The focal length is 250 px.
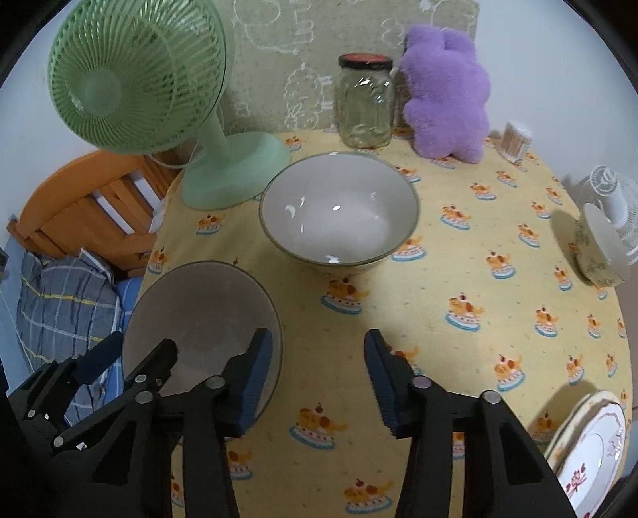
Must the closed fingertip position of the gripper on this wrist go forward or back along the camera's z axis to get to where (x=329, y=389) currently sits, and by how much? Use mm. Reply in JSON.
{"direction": "forward", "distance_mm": 47}

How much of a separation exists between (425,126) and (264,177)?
0.227m

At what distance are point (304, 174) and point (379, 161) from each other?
0.069 metres

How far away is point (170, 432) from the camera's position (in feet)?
0.204

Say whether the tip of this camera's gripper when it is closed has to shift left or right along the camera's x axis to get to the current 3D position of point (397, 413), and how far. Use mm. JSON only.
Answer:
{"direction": "right", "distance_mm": 23}

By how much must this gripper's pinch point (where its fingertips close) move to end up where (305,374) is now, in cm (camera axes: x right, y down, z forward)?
(-1.1, 4.4, 5.5)

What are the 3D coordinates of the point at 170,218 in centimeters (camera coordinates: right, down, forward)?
(-20.3, -7.6, 29.0)

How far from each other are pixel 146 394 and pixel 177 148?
0.465 m

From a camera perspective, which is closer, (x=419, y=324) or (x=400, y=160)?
(x=419, y=324)

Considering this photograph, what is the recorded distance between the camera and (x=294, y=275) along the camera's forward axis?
22.9 centimetres

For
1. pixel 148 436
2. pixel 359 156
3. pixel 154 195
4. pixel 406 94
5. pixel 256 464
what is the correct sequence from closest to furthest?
1. pixel 148 436
2. pixel 256 464
3. pixel 359 156
4. pixel 406 94
5. pixel 154 195

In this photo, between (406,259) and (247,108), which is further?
(247,108)

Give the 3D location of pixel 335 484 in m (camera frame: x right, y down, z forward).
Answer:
(0.014, 0.162, 0.136)

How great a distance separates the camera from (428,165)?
294 millimetres

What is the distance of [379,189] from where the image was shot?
0.207 metres

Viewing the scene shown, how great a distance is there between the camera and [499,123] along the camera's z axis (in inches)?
12.32

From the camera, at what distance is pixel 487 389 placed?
15.6 centimetres

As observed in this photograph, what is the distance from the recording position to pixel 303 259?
156mm

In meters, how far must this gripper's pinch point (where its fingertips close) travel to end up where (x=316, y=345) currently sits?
0.070

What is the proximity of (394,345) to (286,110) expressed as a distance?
1.237 ft

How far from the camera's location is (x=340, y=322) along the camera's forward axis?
20.3 cm

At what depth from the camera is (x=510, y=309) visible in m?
0.187

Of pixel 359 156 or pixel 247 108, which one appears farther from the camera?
pixel 247 108

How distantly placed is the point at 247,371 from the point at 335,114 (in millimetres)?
403

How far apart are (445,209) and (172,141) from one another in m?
0.308

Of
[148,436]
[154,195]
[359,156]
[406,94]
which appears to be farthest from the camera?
[154,195]

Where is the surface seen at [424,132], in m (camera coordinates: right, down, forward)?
(0.146, -0.192, 0.273)
